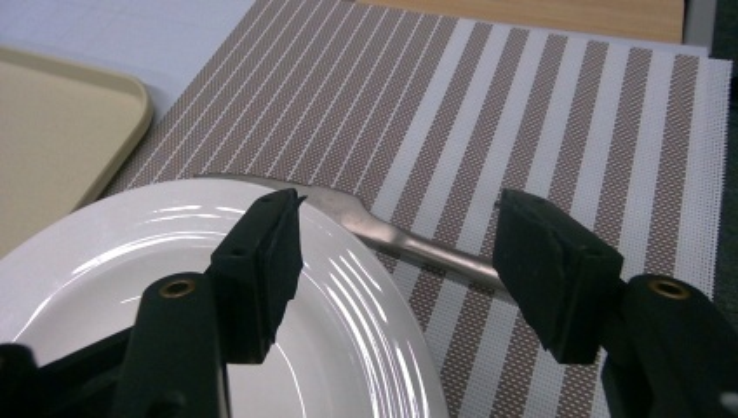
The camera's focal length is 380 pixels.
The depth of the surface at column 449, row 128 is 21.1 centimetres.
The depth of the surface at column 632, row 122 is 20.0 centimetres.
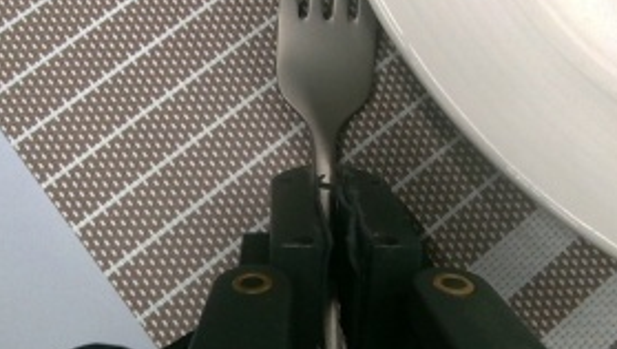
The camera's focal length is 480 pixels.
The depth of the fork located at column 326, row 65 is 10.1 centimetres.
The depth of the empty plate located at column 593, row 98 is 9.3 centimetres.
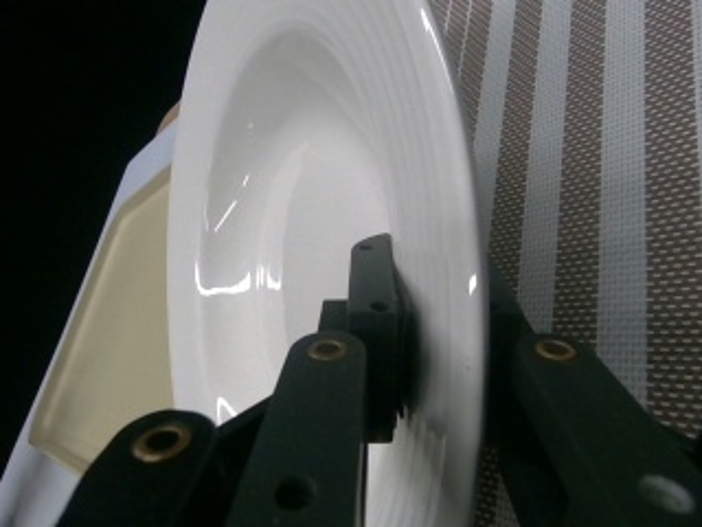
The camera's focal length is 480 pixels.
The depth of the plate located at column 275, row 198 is 21.4 centimetres.
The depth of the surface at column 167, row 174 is 46.3 centimetres.
